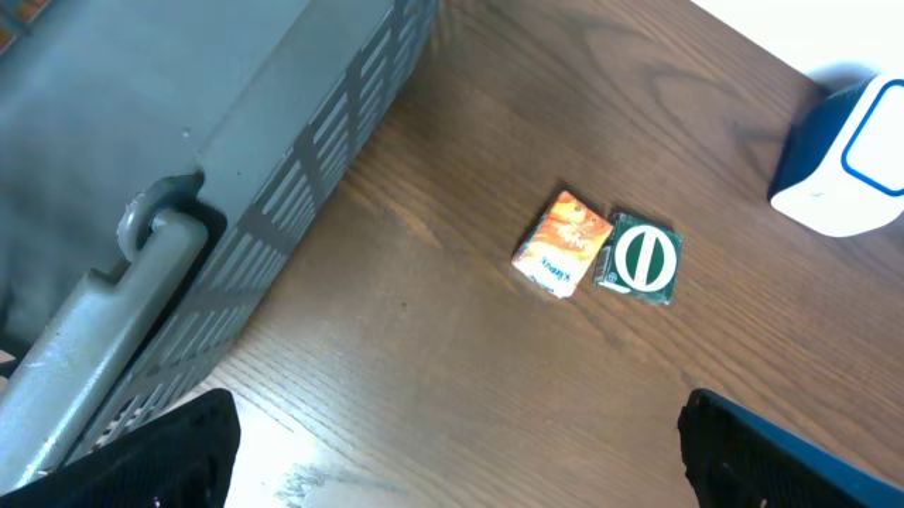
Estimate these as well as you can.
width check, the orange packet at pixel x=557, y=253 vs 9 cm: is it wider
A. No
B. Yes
A
